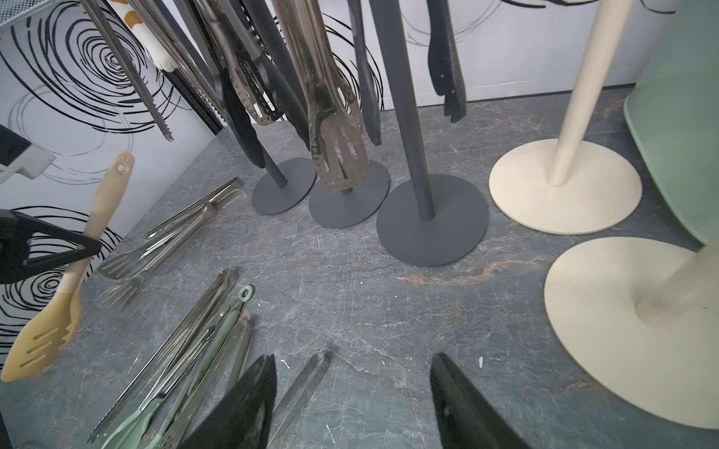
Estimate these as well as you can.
how far pixel column 196, row 62 from pixel column 133, row 208
1: 2232 millimeters
2: 1133 millimeters
3: 4396 millimeters
4: 575 millimeters
-> 4: 575 millimeters
Along the viewing direction, how far away is pixel column 102, row 221?
1: 326 millimeters
2: 613 millimeters
3: 1153 millimeters
-> 1: 326 millimeters
Distance of pixel column 172, row 277 relative to pixel column 594, row 340?
1: 1245 millimeters
2: 2677 millimeters
3: 579 millimeters
-> 3: 579 millimeters
Quick one: depth of pixel column 379, row 235?
1: 342 millimeters
2: 1043 millimeters
3: 597 millimeters
-> 1: 342 millimeters
Pixel column 196, row 62 further away than pixel column 594, row 340?
1: No
2: Yes
-> 2: Yes
